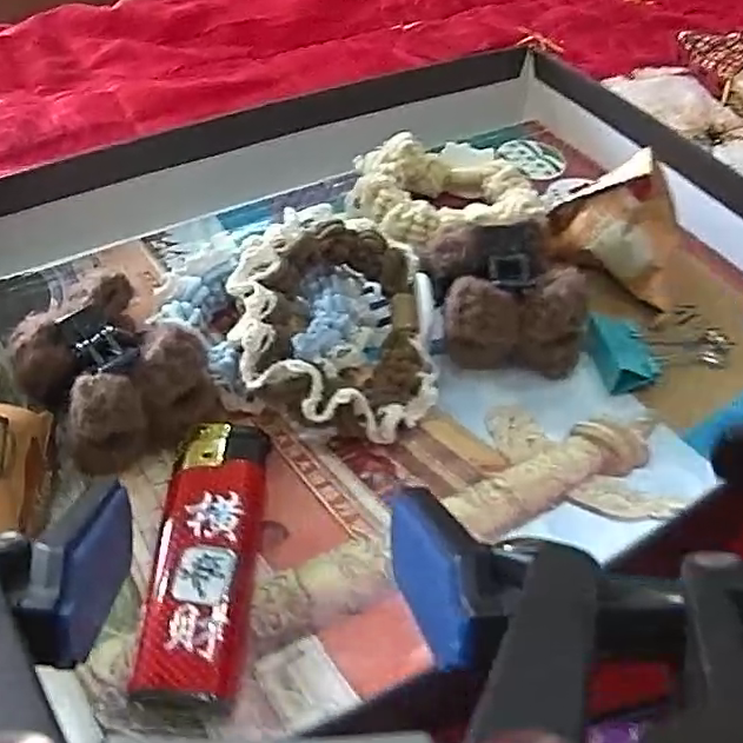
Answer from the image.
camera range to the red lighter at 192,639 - 18.3 cm
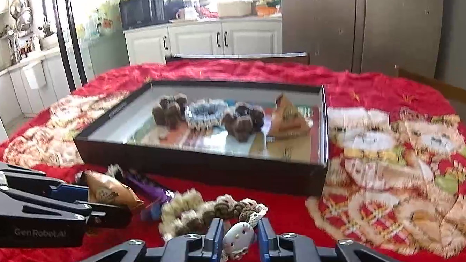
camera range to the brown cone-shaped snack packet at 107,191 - 19.3 cm
